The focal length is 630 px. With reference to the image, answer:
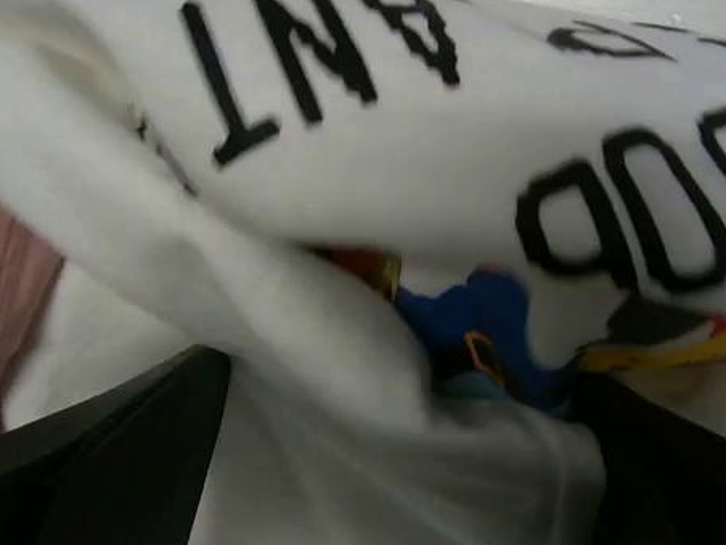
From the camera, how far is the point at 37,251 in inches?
5.92

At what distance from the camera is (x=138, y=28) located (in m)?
0.103

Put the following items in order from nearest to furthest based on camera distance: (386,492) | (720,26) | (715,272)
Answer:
(715,272)
(386,492)
(720,26)

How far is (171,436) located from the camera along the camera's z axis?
11.6 cm

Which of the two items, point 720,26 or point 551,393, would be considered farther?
point 720,26

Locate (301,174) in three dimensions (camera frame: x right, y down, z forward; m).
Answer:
(-0.009, -0.015, 0.097)

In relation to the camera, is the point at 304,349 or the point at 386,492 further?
the point at 386,492

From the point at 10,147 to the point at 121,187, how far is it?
0.022 m

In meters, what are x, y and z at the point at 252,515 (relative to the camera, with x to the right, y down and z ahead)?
(-0.026, 0.057, 0.147)

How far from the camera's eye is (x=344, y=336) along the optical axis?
0.343 ft

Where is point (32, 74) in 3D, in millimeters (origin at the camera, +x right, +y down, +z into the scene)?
(-58, -35, 115)

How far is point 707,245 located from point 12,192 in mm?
117

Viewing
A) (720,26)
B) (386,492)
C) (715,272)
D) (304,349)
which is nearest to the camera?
(715,272)

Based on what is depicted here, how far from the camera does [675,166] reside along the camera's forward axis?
0.084 m

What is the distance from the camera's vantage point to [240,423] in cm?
14.4

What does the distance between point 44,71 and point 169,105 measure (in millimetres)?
30

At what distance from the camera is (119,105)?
117mm

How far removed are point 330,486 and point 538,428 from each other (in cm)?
5.0

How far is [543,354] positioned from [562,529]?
0.127ft

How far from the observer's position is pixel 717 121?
0.283ft

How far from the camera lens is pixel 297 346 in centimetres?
10.6

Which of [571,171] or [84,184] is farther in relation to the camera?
[84,184]
